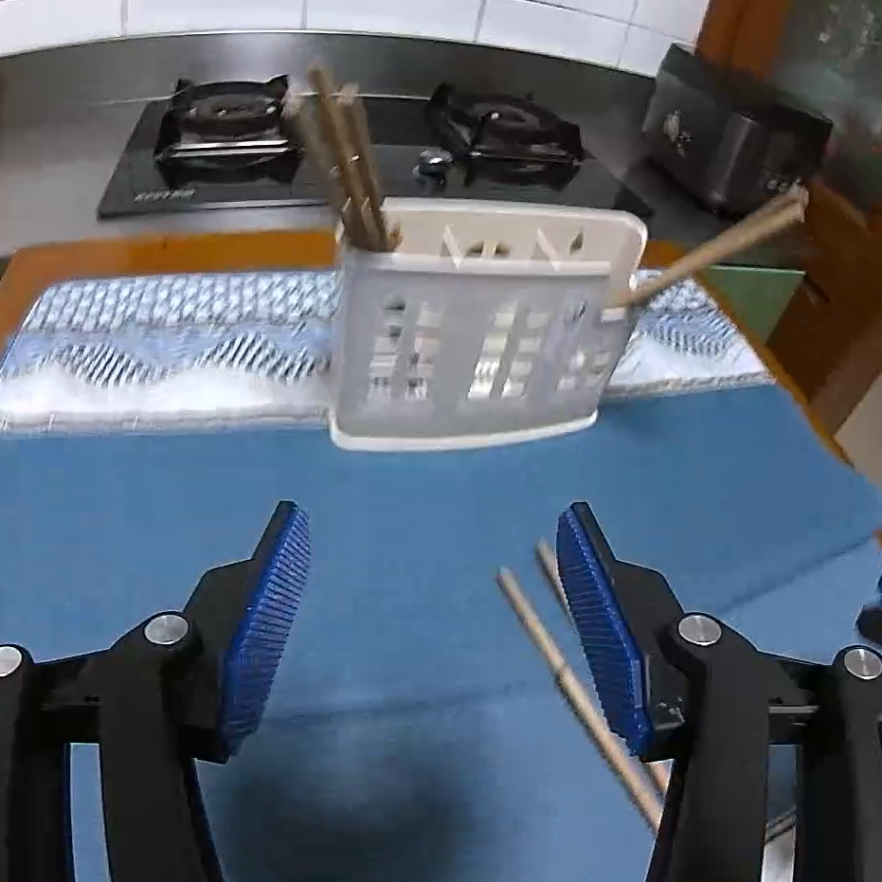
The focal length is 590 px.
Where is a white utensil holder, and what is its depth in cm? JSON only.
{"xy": [473, 334], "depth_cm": 32.1}
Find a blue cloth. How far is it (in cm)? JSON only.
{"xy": [415, 801], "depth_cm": 22.3}
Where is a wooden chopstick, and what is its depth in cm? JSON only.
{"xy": [630, 775], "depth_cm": 23.5}
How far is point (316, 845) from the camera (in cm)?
19.8
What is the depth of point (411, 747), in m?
0.243
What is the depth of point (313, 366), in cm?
41.6
